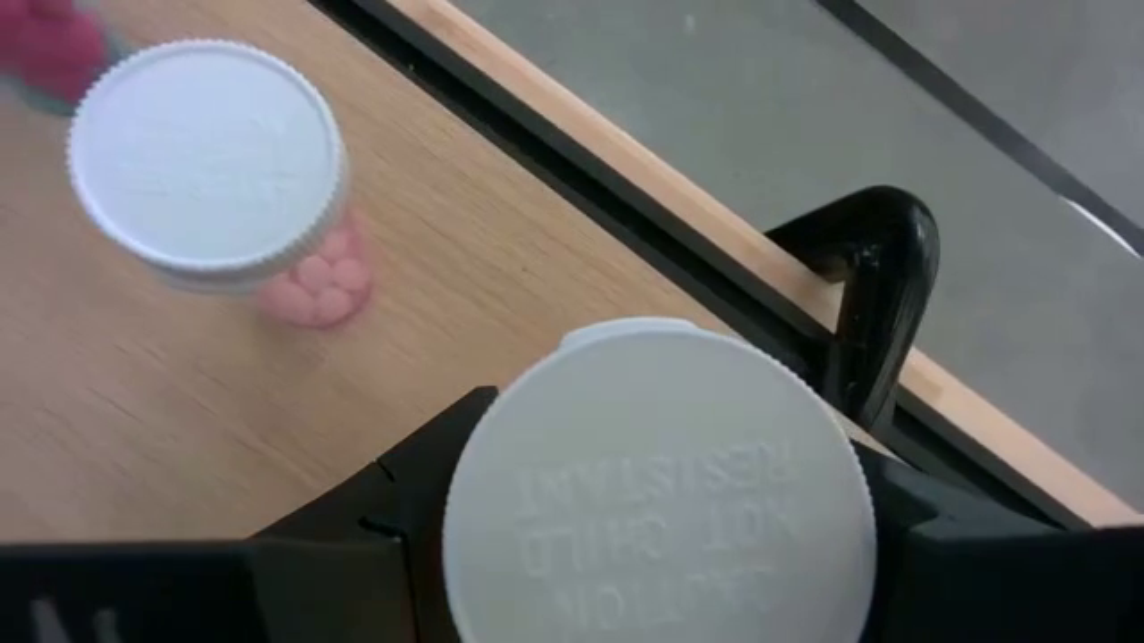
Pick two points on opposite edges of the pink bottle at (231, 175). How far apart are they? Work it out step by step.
True span: about 2.7 cm
Endpoints: (194, 290), (270, 56)
Apparent span = sqrt((270 - 194)^2 + (290 - 56)^2) = 246 px
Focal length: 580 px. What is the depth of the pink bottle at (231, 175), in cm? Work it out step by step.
Distance = focal length * true span / apparent span = 580 * 2.7 / 246 = 6.4 cm
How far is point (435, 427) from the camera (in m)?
0.086
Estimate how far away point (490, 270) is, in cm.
12.6
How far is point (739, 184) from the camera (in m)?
1.178
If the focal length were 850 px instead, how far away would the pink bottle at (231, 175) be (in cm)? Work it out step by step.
Distance = focal length * true span / apparent span = 850 * 2.7 / 246 = 9.3 cm
